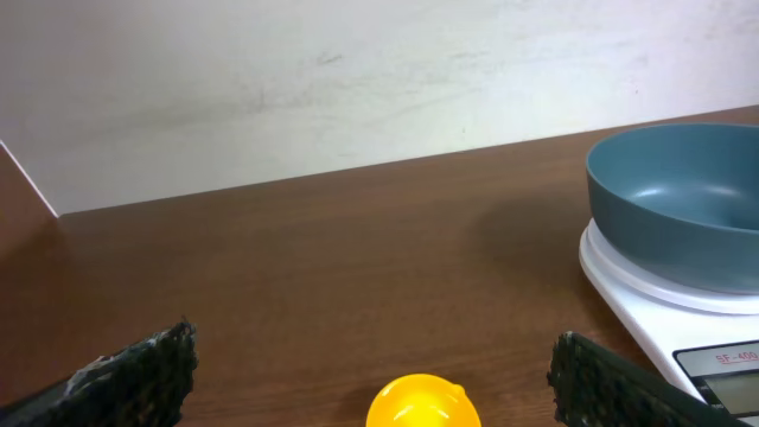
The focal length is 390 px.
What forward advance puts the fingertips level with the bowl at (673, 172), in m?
Approx. 0.254 meters.

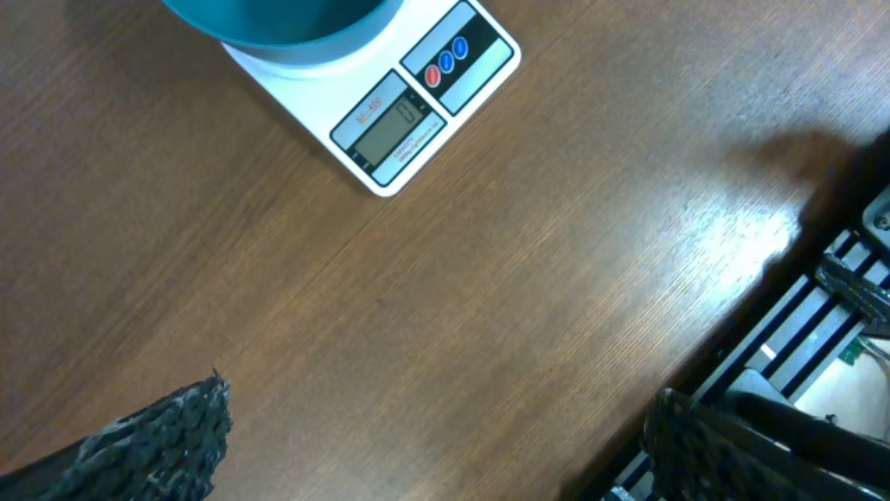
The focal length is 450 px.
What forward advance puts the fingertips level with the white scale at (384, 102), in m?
Approx. 0.268 meters.

